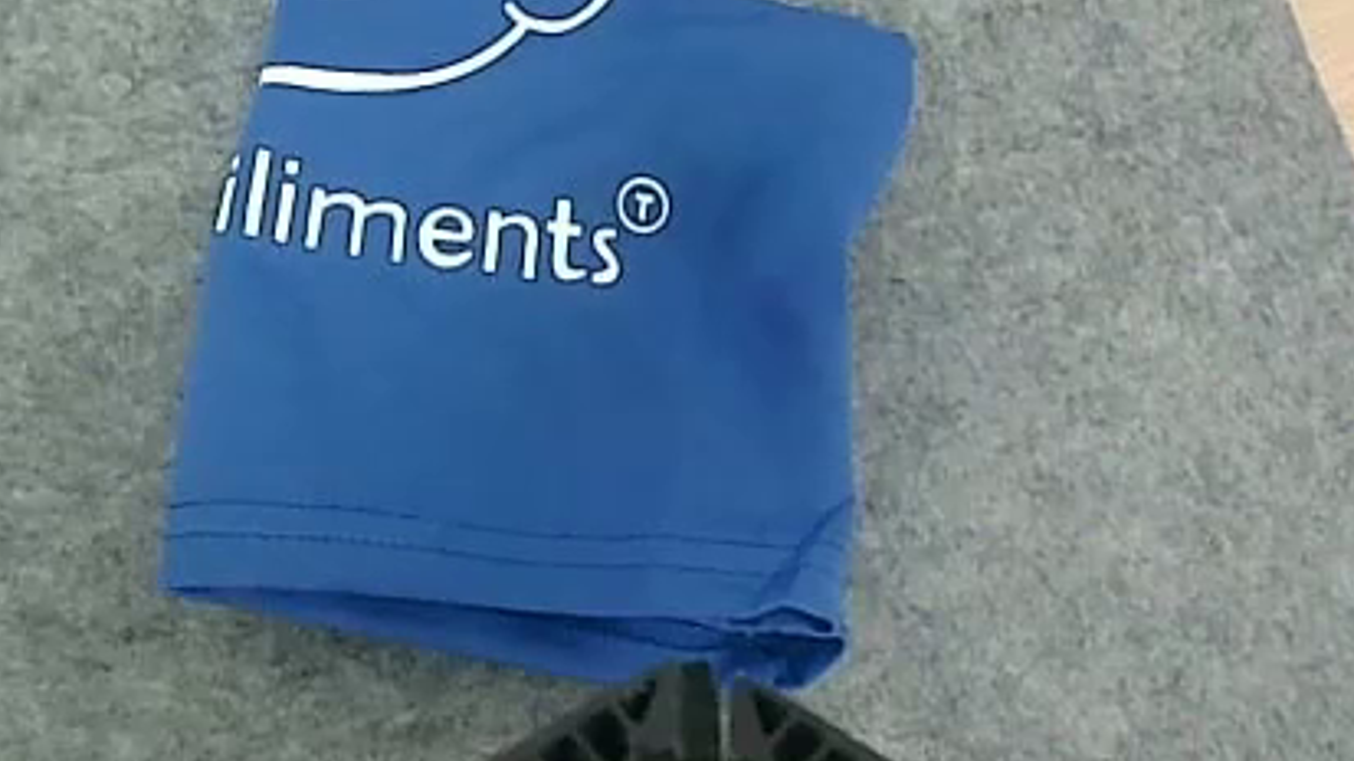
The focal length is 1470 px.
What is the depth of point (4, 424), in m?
0.295
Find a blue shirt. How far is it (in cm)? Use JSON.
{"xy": [529, 336], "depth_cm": 30.2}
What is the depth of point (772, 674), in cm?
31.9
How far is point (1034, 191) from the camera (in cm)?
38.6
